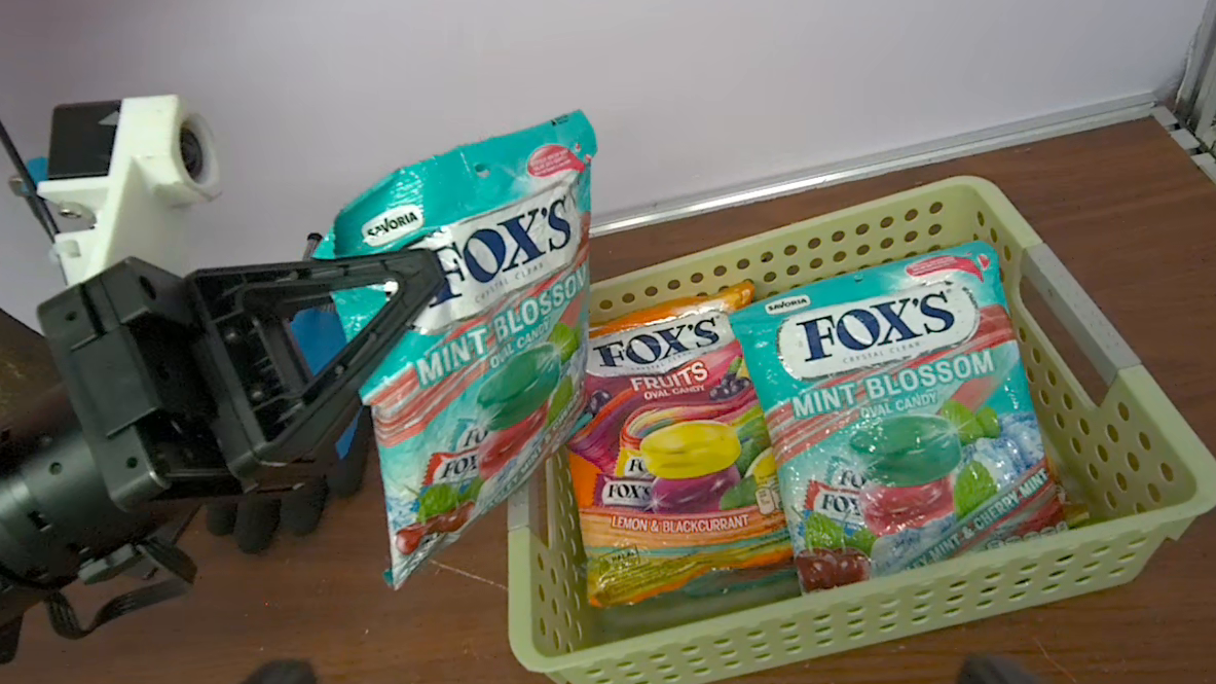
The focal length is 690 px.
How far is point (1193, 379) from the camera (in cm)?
39.0
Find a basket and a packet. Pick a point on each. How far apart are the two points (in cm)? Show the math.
Basket: pixel (1134, 465), depth ≈ 31.5 cm
Packet: pixel (880, 353), depth ≈ 35.9 cm
Difference in the image plane ≈ 10.8 cm
Depth difference = 35.9 - 31.5 = 4.4 cm
Distance = √(difference in the image plane² + depth difference²) = √(10.8² + 4.4²) = 11.7 cm
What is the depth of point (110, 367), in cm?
21.1
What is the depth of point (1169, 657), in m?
0.31
